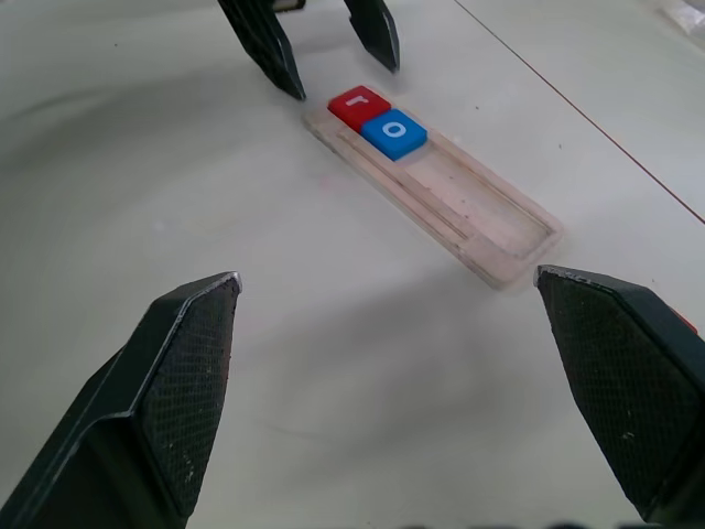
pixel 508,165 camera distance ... 10.4in
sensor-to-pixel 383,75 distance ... 12.2in
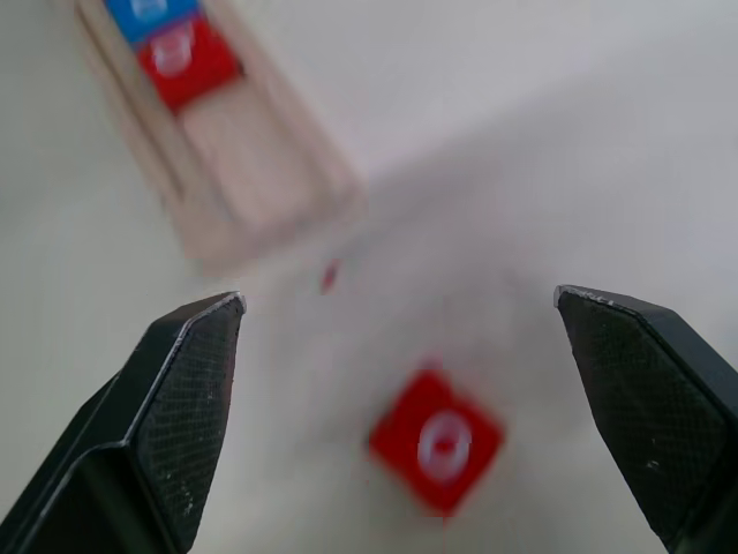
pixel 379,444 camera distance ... 4.7in
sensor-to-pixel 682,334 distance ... 2.7in
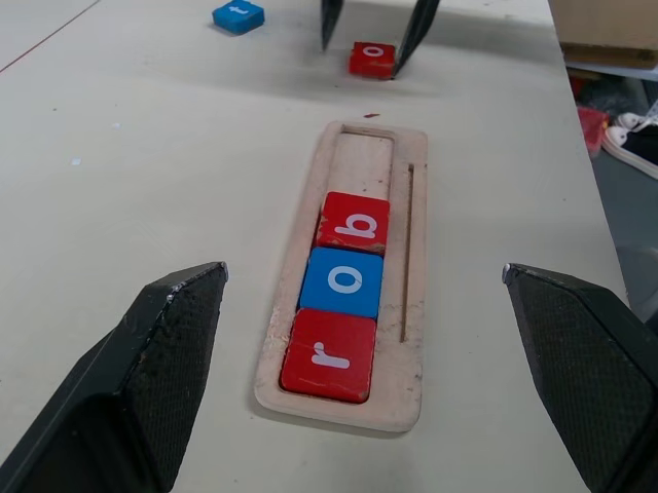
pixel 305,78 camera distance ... 10.6in
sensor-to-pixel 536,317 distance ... 3.5in
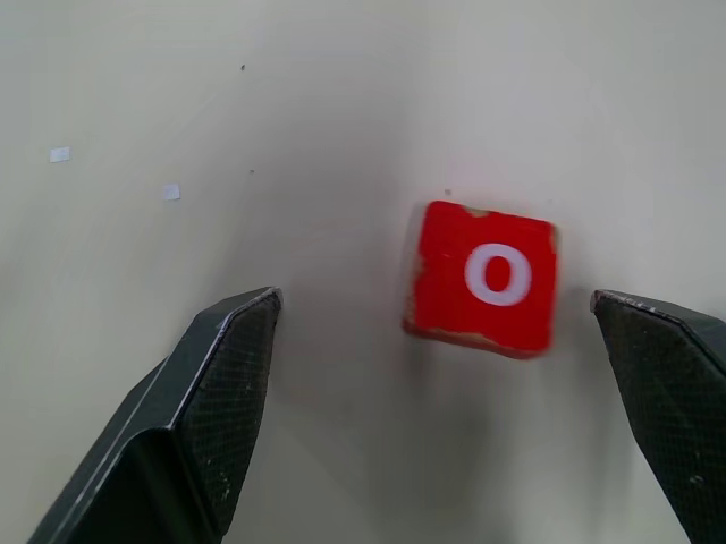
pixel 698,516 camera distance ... 2.7in
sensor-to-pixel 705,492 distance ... 2.6in
